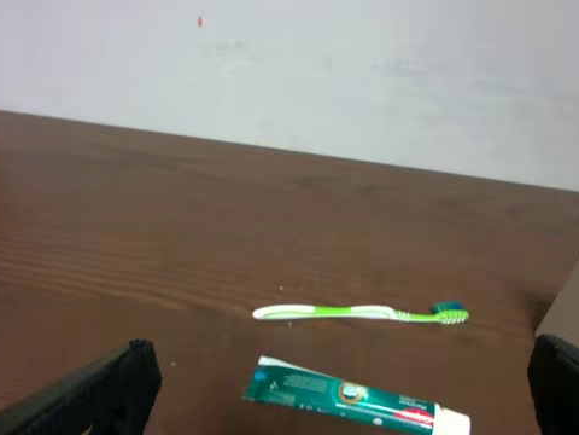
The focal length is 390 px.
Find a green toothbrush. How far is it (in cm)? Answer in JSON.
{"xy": [448, 312], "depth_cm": 35.0}
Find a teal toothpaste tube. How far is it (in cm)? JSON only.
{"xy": [290, 386], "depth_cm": 26.0}
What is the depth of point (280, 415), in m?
0.252
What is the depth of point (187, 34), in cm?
52.5
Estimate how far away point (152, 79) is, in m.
0.559
